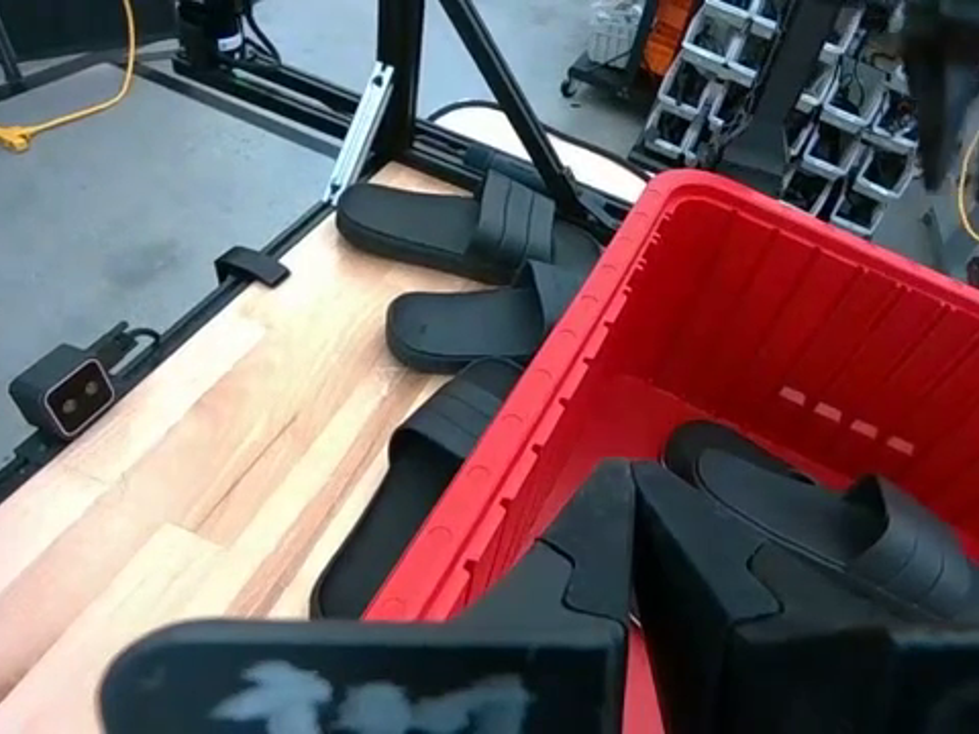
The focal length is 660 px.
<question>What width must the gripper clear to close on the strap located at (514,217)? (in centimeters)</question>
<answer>7.1 centimeters</answer>
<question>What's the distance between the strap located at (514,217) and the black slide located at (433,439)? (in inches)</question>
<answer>10.6 inches</answer>
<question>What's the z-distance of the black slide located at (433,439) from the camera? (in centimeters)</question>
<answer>44.6 centimeters</answer>
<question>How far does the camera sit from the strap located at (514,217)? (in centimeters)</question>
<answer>62.8 centimeters</answer>
